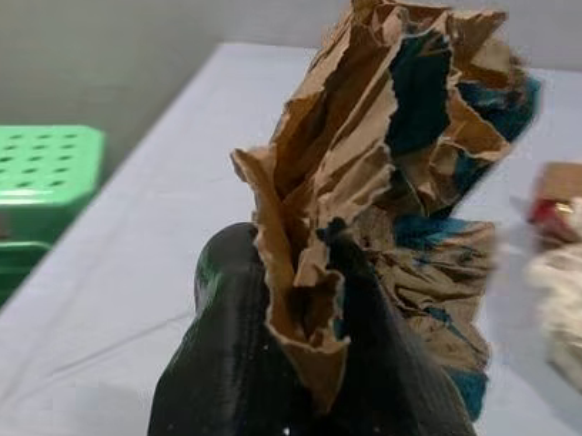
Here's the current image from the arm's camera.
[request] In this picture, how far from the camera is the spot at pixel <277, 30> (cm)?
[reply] roughly 86.8 cm
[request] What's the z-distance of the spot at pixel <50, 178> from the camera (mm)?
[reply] roughly 711 mm
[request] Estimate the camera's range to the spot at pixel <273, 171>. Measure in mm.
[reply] roughly 89 mm
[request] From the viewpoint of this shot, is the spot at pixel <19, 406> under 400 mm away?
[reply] yes
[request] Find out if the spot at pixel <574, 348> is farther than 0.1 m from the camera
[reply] yes
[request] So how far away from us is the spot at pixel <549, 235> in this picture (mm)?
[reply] roughly 358 mm
